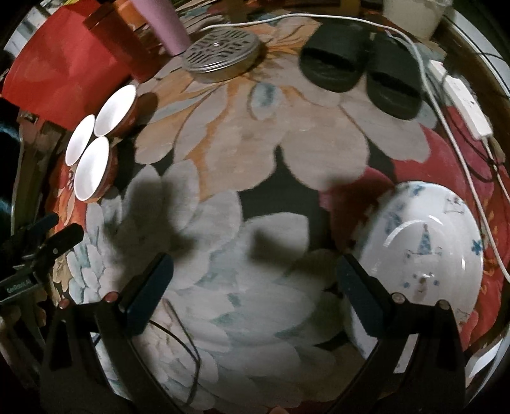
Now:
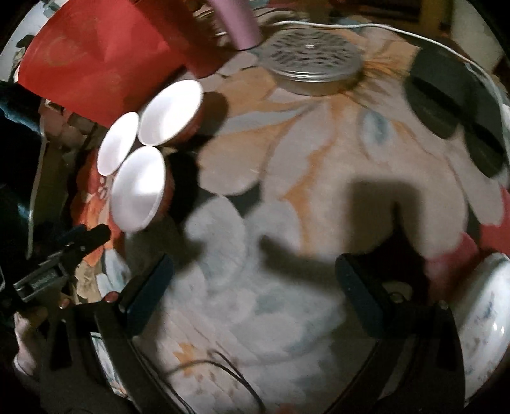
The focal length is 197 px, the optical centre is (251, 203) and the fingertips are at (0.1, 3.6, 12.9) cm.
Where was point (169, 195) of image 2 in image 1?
[114, 171]
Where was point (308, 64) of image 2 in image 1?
[211, 58]
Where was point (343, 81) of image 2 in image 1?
[239, 65]
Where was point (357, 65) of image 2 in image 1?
[253, 51]
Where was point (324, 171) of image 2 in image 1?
[217, 134]
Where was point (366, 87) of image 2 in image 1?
[263, 66]
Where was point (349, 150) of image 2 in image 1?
[239, 115]
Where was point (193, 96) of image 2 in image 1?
[131, 96]
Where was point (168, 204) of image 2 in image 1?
[113, 177]
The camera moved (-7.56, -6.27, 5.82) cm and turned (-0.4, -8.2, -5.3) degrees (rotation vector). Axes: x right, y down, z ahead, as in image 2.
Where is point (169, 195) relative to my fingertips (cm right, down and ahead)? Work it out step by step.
In image 1: (114, 171)
Lens distortion: too large to triangulate
Depth ≈ 20.9 cm
Right of the camera ≈ -9.3 cm
Down from the camera ≈ -0.9 cm
Offset = (right, down, depth) - fingertips = (-9.3, -0.9, 20.9) - (0.1, 3.6, 12.9) = (-9.4, -4.5, 8.0) cm
Between the fingers? no
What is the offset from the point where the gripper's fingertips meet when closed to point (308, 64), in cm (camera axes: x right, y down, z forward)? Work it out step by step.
In image 1: (211, 58)
Lens distortion: too large to triangulate
Depth ≈ 18.5 cm
Right of the camera ≈ 6.7 cm
Down from the camera ≈ -16.7 cm
Offset = (right, down, depth) - fingertips = (6.7, -16.7, 18.5) - (0.1, 3.6, 12.9) = (6.6, -20.3, 5.6) cm
Between the fingers? no
